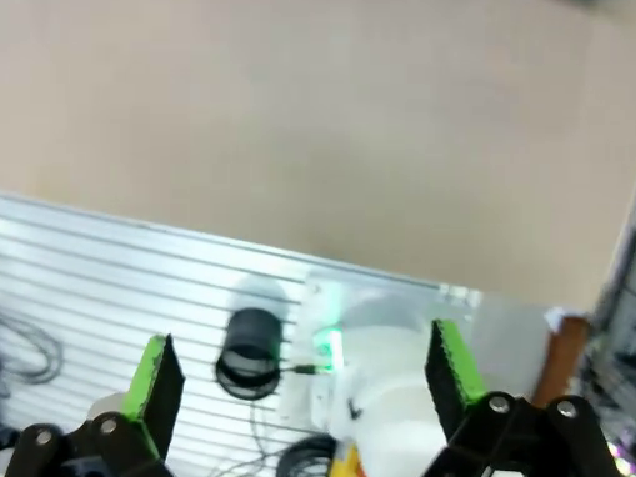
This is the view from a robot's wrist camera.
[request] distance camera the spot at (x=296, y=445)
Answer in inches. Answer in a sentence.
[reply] The z-distance from the camera to the spot at (x=296, y=445) is 25.7 inches.
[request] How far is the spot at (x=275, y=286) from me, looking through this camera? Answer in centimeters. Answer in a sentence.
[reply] The spot at (x=275, y=286) appears at a camera distance of 58.5 centimeters.
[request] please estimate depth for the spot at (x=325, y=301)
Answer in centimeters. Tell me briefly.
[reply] The spot at (x=325, y=301) is at a depth of 58.2 centimeters.
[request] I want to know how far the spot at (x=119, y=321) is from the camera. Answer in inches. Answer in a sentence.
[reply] In this image, the depth of the spot at (x=119, y=321) is roughly 23.2 inches.
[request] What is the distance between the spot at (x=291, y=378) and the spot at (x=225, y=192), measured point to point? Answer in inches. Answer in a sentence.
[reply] A straight line from the spot at (x=291, y=378) to the spot at (x=225, y=192) would be 12.4 inches long.
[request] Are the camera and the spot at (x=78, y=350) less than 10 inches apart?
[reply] Nope.
